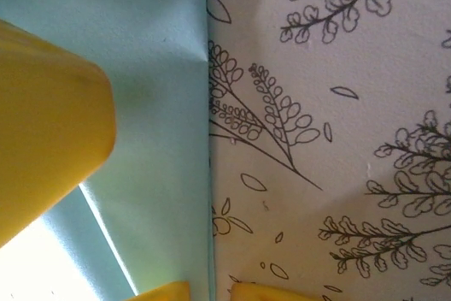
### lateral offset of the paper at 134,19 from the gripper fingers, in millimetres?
left by 17 millimetres

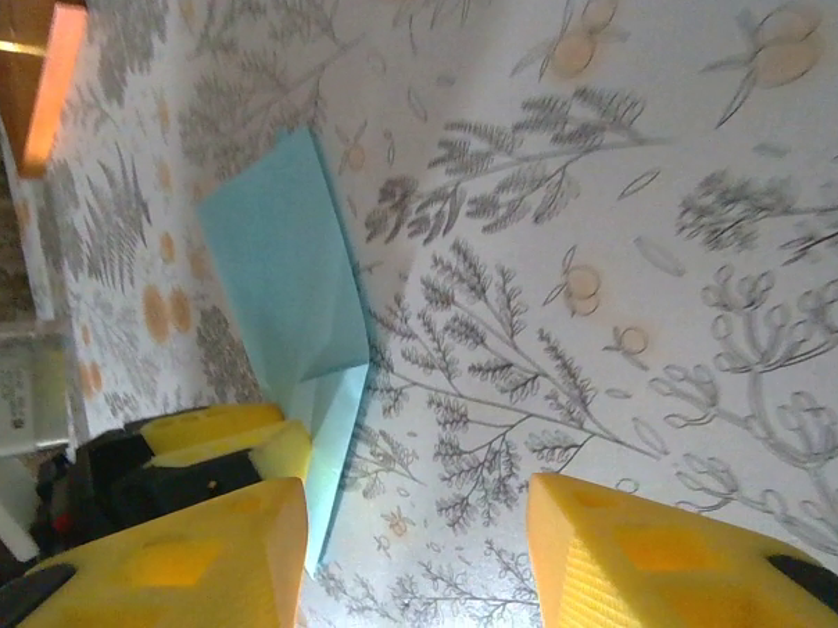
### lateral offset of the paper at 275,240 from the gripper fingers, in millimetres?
left by 62 millimetres

